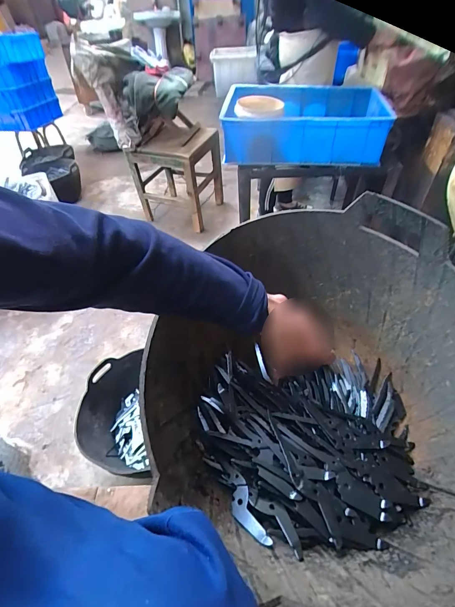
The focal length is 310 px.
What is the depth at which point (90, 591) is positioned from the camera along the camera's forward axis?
14.7cm

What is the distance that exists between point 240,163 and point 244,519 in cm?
100.2

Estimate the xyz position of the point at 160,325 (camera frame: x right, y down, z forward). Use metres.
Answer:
(-0.084, 0.028, 0.393)

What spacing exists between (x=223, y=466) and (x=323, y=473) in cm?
11.7

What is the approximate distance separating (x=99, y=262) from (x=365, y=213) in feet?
1.146

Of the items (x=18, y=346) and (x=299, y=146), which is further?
(x=18, y=346)

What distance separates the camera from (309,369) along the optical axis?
49.2 cm

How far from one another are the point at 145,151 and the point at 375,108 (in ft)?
4.076

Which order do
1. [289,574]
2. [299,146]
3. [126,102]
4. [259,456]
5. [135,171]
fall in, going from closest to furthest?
[289,574], [259,456], [299,146], [126,102], [135,171]

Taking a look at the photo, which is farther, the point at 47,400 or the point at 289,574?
the point at 47,400

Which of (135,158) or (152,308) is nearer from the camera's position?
(152,308)

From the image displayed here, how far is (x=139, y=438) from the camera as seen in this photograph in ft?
3.586

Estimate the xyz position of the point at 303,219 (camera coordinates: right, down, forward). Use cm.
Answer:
(10.8, -11.9, 44.7)

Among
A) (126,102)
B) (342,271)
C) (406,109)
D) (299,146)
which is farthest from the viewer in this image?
(126,102)

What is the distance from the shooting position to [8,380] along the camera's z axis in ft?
4.453

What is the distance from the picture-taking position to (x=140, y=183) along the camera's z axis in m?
2.092

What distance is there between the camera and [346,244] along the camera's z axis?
46.3cm

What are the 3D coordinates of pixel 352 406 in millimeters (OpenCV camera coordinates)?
(180, 149, 455)

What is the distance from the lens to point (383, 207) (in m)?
0.406

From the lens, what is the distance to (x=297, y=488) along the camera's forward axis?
0.343m

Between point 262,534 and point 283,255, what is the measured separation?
36.0 centimetres

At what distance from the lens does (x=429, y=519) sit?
33.3 cm

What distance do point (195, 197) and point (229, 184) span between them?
62.1 cm
